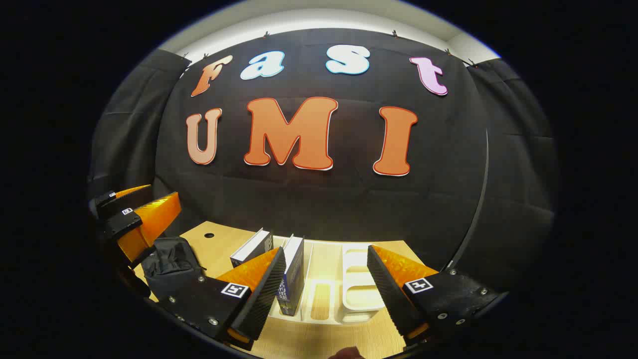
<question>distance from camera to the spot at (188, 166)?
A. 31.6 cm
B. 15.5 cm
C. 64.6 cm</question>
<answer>C.</answer>
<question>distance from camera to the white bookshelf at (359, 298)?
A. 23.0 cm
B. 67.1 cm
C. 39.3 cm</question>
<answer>A.</answer>
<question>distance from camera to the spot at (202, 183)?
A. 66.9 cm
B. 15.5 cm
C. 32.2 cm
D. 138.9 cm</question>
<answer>A.</answer>
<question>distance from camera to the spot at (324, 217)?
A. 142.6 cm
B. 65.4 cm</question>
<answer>B.</answer>
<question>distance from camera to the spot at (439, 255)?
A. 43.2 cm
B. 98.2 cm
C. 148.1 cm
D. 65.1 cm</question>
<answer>D.</answer>
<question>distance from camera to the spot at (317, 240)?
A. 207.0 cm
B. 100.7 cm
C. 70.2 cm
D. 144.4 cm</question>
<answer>C.</answer>
